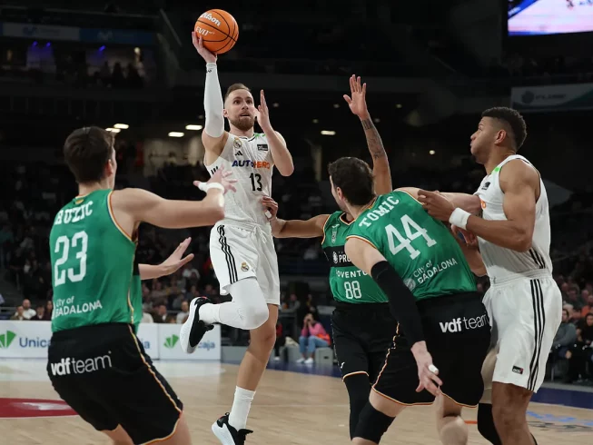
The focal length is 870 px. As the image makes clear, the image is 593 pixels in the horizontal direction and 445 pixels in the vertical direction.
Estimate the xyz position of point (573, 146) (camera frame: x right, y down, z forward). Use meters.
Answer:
(9.88, -2.70, 30.96)

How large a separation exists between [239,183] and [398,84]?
22.9 meters

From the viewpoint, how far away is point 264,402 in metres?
11.1

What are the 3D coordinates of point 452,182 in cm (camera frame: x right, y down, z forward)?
(533, -138, 2967)

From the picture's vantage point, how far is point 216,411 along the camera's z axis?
9.94 meters

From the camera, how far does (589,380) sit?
47.8 ft

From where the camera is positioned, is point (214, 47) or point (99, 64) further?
point (99, 64)

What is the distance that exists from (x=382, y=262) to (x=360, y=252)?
0.21m

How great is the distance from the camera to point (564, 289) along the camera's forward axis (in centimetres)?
1873

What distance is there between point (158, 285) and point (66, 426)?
1483cm

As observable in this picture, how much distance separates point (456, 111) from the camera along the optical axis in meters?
28.4

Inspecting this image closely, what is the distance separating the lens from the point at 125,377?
385cm

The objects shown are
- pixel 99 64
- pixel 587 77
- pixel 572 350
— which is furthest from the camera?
pixel 99 64

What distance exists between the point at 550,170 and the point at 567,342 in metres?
17.4

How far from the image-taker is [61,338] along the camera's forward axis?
395cm

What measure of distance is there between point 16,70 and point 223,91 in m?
6.69

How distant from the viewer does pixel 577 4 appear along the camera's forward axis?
2679 centimetres

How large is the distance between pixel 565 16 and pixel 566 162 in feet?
19.4

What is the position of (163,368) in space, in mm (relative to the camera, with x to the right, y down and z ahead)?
(-2578, 2834, 16940)

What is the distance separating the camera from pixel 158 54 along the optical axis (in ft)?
100

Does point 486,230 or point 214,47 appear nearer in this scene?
point 486,230

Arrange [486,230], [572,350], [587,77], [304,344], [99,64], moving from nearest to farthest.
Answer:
[486,230] → [572,350] → [304,344] → [587,77] → [99,64]

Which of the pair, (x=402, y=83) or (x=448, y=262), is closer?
(x=448, y=262)
